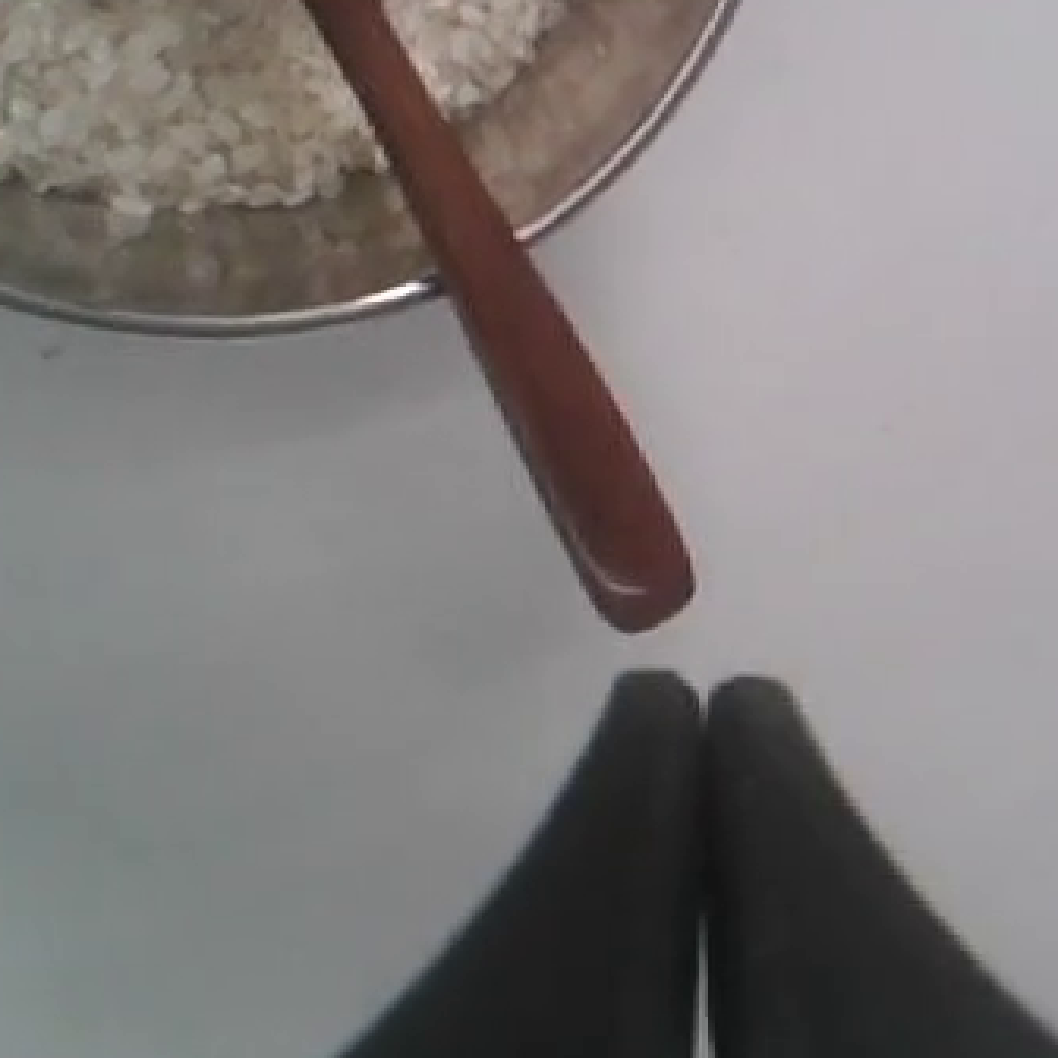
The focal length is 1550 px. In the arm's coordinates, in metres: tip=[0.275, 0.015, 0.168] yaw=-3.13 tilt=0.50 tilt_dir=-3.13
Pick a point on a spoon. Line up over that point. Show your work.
Spoon: pixel (461, 231)
Where the gripper would land: (200, 309)
Error right in the image ≈ 0.016 m
Error up in the image ≈ 0.029 m
Image right, in the arm's axes = (cos(yaw), sin(yaw)) = (cos(-3.13), sin(-3.13)) = (-1.000, -0.012)
Image up, in the arm's axes = (-sin(yaw), cos(yaw)) = (0.012, -1.000)
Move = error right × image right + error up × image up = 0.016 × (-1.000, -0.012) + 0.029 × (0.012, -1.000) = (-0.016, -0.029) m
Target = tip + move = (0.275, 0.015) + (-0.016, -0.029) = (0.259, -0.014) m
Distance to move = √((-0.016)² + (-0.029)²) = 0.033 m
Lined up to begin with (within 0.02 m)? 0.033 ≥ 0.02, so no
